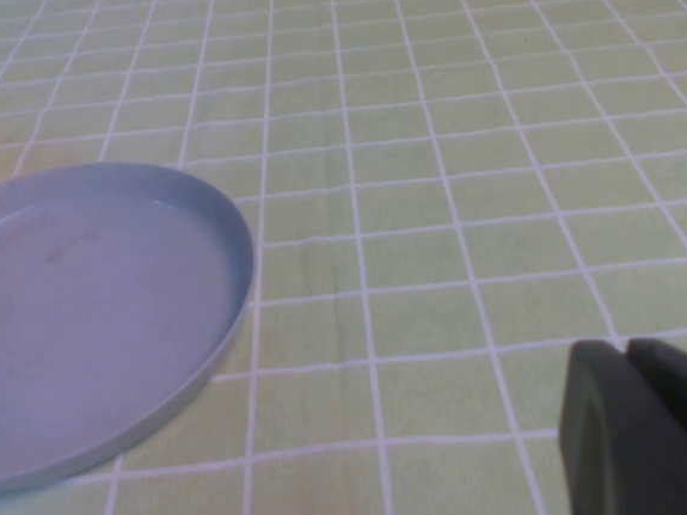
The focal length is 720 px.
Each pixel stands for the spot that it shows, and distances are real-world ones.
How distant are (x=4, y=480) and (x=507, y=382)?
0.623 feet

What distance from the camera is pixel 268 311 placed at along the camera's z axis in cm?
32.8

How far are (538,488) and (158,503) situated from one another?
13.4 centimetres

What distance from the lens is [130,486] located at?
10.54 inches

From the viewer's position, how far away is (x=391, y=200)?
1.250ft

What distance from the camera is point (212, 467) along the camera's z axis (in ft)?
0.89

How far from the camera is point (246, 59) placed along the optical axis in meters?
0.52

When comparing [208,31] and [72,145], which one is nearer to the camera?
[72,145]

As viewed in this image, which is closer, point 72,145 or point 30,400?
point 30,400

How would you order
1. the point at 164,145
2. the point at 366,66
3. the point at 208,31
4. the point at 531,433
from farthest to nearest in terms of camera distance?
the point at 208,31 → the point at 366,66 → the point at 164,145 → the point at 531,433

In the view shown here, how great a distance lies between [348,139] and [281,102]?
0.07m

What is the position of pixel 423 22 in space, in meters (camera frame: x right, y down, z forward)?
(0.059, -0.173, 0.537)

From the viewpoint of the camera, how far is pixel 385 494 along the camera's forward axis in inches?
10.05

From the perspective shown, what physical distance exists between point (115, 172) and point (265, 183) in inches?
3.21

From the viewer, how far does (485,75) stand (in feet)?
1.54

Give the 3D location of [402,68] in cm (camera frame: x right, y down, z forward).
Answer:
(3.9, -12.6, 48.7)

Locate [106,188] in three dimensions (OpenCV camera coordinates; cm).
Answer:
(-12.9, -3.8, 39.9)

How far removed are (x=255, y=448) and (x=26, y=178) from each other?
0.22 meters

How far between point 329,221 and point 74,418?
153 millimetres

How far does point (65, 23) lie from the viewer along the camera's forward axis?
0.60 meters

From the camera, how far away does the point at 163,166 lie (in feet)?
1.29

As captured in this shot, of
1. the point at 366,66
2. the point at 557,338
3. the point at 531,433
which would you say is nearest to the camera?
the point at 531,433

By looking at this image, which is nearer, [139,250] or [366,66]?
[139,250]
